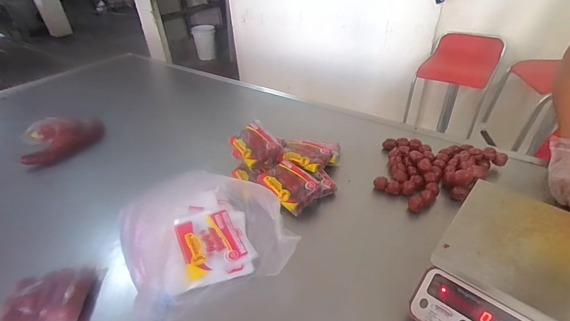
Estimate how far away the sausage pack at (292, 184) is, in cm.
73.1
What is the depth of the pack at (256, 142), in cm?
81.8
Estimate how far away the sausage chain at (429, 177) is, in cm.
80.4
